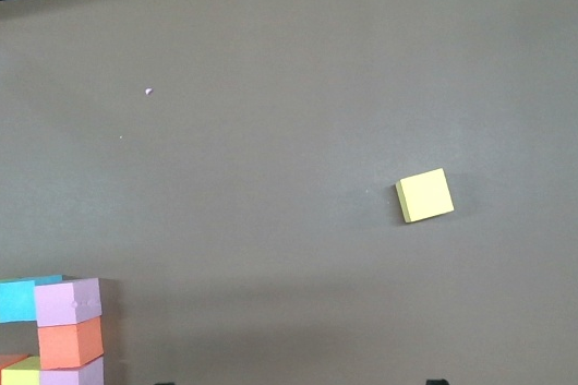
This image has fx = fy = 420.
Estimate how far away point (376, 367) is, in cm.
63.6
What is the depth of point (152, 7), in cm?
63.7
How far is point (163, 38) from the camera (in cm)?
63.8
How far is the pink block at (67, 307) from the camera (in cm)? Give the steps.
Real span ≈ 6.1 cm
Edge pixels: (66, 282), (69, 324)
Apparent span = √((69 − 66)² + (324 − 282)²) = 42 px
Distance from the camera = focal length × real span / apparent span = 420 × 6.1 / 42 = 61.0 cm
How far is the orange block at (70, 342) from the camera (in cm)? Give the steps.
Real span ≈ 6.0 cm
Edge pixels: (68, 325), (74, 366)
Apparent span = √((74 − 68)² + (366 − 325)²) = 41 px
Distance from the camera = focal length × real span / apparent span = 420 × 6.0 / 41 = 61.5 cm
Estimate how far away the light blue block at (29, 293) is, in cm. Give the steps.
Real span ≈ 6.2 cm
Edge pixels: (28, 278), (32, 320)
Apparent span = √((32 − 28)² + (320 − 278)²) = 42 px
Distance from the camera = focal length × real span / apparent span = 420 × 6.2 / 42 = 62.0 cm
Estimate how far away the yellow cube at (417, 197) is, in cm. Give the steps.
Real span ≈ 6.3 cm
Edge pixels: (401, 202), (447, 189)
Apparent span = √((447 − 401)² + (202 − 189)²) = 48 px
Distance from the camera = focal length × real span / apparent span = 420 × 6.3 / 48 = 55.1 cm
